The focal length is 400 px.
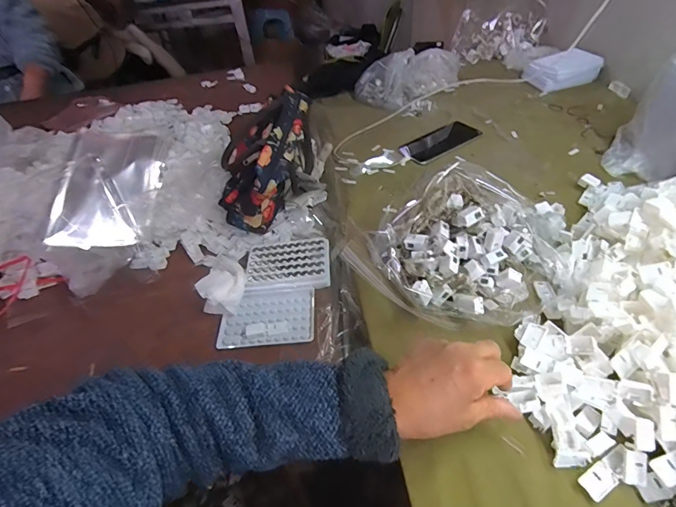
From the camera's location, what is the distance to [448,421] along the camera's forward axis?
32.6cm

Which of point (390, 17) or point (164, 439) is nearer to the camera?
point (164, 439)

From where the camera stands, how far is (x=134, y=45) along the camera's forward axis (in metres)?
1.996

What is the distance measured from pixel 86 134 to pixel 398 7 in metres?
1.407

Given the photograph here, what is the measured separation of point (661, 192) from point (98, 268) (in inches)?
29.93

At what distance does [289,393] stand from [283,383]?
0.013 metres

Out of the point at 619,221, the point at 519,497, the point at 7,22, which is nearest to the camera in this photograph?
the point at 519,497

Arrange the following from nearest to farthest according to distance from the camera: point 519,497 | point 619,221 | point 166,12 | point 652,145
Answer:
point 519,497 → point 619,221 → point 652,145 → point 166,12

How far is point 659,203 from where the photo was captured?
18.09 inches

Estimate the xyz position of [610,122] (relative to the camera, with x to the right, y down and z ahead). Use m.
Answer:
(0.516, -0.248, 0.758)

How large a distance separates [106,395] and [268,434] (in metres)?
0.122

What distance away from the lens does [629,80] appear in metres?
0.826

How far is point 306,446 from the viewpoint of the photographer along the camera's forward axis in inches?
12.61

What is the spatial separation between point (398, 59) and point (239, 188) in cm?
52.7

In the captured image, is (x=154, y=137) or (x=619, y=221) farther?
(x=154, y=137)

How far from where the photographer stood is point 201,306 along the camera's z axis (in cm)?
56.9

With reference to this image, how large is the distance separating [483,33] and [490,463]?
102.5 cm

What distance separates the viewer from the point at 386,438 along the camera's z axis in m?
0.308

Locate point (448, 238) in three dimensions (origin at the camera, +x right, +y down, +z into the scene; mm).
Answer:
(132, -19, 478)

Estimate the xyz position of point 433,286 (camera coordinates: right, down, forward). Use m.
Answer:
(0.112, 0.039, 0.470)

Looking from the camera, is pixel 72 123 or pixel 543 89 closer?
pixel 543 89

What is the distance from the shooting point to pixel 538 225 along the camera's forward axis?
56.5cm

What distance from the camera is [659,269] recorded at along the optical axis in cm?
40.7
